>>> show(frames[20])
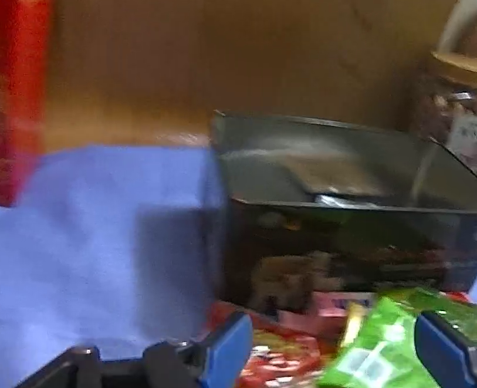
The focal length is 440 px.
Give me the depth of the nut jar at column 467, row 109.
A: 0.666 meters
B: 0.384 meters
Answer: B
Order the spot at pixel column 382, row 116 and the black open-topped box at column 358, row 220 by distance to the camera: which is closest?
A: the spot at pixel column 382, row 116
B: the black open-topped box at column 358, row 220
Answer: B
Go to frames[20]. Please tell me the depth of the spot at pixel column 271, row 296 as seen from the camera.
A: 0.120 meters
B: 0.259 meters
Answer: B
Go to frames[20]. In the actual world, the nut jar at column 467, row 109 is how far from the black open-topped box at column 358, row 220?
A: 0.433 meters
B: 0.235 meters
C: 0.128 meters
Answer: B
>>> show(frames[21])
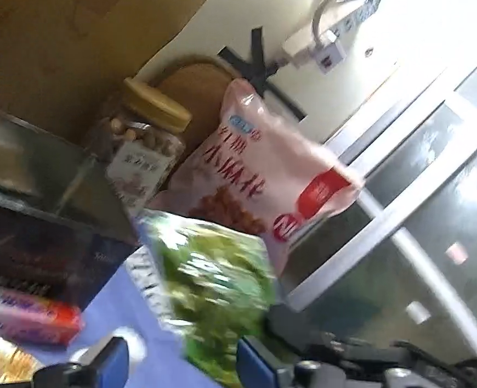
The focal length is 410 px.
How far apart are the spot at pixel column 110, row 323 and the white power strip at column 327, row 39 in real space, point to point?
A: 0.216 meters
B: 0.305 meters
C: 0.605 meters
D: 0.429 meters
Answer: D
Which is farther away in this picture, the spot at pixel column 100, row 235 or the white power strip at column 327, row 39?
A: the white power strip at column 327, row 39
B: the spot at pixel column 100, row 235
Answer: A
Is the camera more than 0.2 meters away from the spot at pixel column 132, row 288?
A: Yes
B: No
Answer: A
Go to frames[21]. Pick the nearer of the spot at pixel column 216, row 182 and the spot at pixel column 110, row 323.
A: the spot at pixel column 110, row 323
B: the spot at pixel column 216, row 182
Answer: A
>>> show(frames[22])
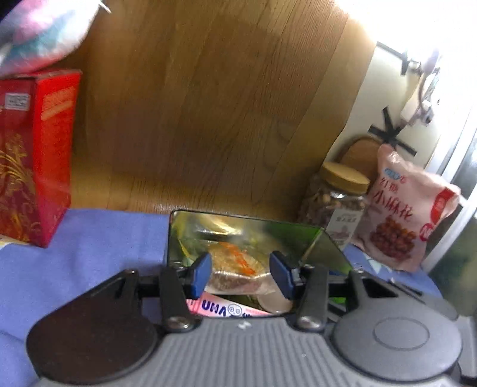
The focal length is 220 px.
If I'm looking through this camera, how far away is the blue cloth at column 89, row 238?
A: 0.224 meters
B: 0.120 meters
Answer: A
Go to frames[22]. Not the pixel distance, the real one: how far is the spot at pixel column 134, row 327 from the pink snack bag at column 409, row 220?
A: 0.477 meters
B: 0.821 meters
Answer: A
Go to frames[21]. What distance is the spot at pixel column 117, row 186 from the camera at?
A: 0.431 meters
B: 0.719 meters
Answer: A
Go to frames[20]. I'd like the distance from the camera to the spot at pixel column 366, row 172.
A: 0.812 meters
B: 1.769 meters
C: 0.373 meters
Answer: C
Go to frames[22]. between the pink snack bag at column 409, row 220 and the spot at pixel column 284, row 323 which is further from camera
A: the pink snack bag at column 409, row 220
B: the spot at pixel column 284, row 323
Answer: A
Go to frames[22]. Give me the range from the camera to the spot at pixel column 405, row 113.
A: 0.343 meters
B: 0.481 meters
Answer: A
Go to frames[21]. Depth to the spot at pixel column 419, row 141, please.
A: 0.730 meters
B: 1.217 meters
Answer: A
